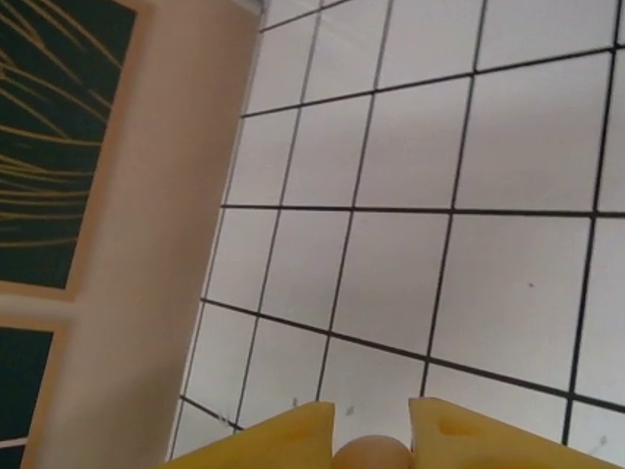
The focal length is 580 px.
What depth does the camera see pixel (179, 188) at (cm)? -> About 68.0 centimeters.
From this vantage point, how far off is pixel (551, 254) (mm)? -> About 327 millimeters.
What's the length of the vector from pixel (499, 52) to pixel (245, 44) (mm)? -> About 417 millimeters.
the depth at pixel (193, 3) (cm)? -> About 68.2 centimeters.
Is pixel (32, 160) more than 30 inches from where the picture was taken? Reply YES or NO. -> NO.
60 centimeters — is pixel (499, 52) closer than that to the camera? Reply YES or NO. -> YES.
